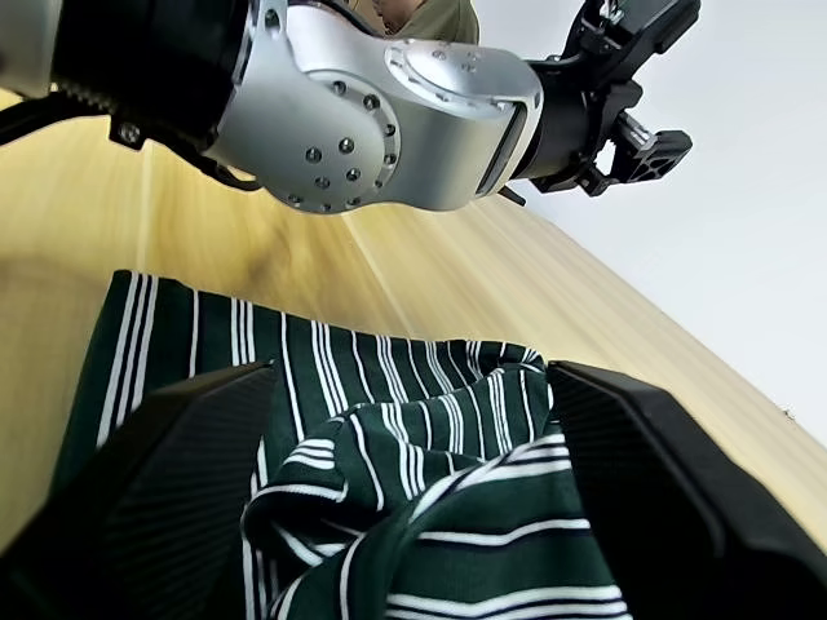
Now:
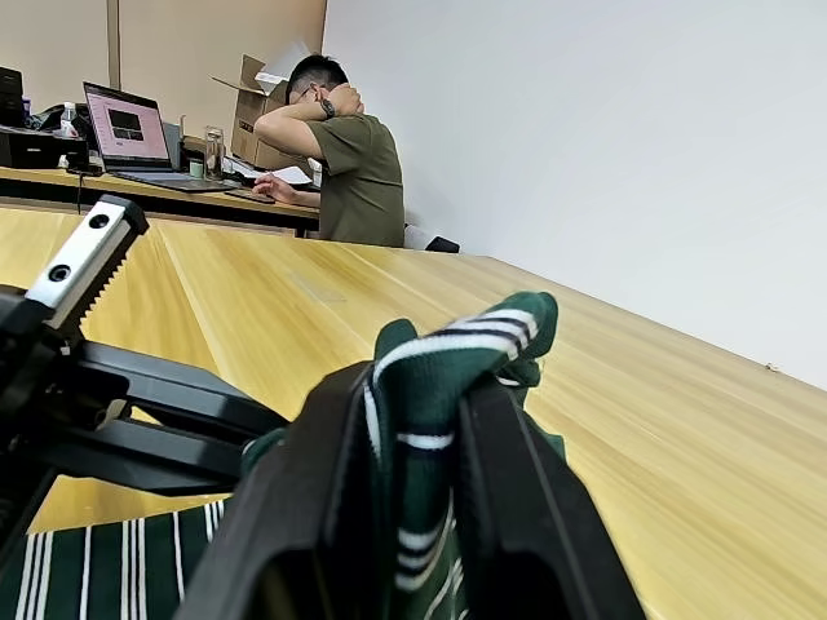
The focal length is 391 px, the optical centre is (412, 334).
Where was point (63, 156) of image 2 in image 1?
out of view
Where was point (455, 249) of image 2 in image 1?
[522, 203]
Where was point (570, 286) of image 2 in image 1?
[627, 279]
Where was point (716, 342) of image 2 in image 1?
[750, 375]
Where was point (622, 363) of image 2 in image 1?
[677, 361]
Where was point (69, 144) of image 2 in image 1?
out of view
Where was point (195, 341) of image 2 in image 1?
hidden
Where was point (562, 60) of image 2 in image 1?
[712, 46]
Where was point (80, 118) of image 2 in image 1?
out of view
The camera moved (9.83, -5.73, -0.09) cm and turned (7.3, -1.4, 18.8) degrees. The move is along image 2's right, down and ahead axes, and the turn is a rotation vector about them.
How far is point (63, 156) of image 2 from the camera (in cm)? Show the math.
In image 1: out of view, so can't triangulate
Estimated depth: about 97.2 cm
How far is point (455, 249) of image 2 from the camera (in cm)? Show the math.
In image 1: (522, 203)
Lens distortion: small
Corrected for the turn = (522, 203) rotated by (-7.3, 1.4, -18.8) degrees = (489, 226)
Shift in x = 489 - 455 = 34 px
Pixels from centre = 489 - 412 = 77 px
Depth = (focal length * move right - pixels from centre * move ahead) / shift = (391 * 9.83 - 77 * (-0.09)) / 34 = (3843.53 - (-6.93)) / 34 = 3850.46 / 34 = 113.2 cm
